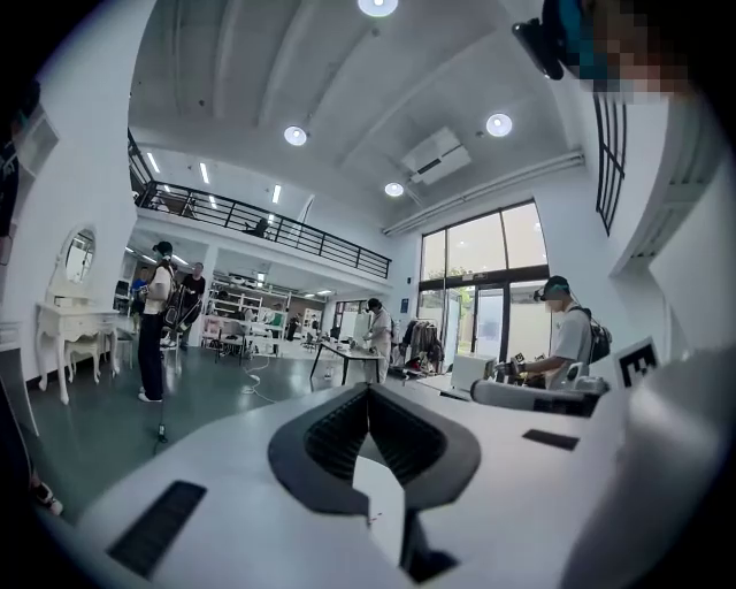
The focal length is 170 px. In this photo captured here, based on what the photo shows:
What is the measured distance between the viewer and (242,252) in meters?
3.631

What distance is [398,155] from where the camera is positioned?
4161 millimetres

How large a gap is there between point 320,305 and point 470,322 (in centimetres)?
630.8

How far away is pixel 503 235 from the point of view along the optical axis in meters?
3.475

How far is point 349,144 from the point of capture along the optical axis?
13.430 ft

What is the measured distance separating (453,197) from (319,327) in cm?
729.9

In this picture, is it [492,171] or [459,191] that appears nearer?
[492,171]

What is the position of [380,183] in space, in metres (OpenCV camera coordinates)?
(0.433, -3.853, 5.292)

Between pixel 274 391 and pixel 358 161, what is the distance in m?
6.188

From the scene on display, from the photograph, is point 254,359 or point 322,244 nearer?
point 254,359

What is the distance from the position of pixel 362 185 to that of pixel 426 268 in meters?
3.654

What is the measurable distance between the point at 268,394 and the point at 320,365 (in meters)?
2.127

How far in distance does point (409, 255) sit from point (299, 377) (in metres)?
4.682

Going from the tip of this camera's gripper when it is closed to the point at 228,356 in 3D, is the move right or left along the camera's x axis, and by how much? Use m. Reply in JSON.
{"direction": "left", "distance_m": 3.156}

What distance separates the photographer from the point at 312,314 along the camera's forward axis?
309.03 inches

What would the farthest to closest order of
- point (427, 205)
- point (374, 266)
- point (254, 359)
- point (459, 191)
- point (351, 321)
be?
1. point (351, 321)
2. point (374, 266)
3. point (427, 205)
4. point (459, 191)
5. point (254, 359)

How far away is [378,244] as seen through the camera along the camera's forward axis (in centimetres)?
635.4

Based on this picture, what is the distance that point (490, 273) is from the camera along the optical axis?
359.6cm

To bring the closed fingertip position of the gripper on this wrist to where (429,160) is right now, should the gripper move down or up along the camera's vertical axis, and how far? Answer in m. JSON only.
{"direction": "up", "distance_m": 3.339}

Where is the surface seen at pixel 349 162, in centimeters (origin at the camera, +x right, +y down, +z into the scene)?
(-57.6, -421.4, 465.6)

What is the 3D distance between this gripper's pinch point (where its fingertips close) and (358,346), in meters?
3.012

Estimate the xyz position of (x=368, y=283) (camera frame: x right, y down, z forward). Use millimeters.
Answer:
(39, -410, 5517)

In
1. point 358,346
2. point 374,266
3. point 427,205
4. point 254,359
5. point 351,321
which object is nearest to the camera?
point 358,346

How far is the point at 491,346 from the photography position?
10.922 ft

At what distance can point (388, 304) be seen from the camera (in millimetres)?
5854

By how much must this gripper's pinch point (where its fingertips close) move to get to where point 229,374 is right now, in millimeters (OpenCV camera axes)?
(-2329, 1263, 2212)
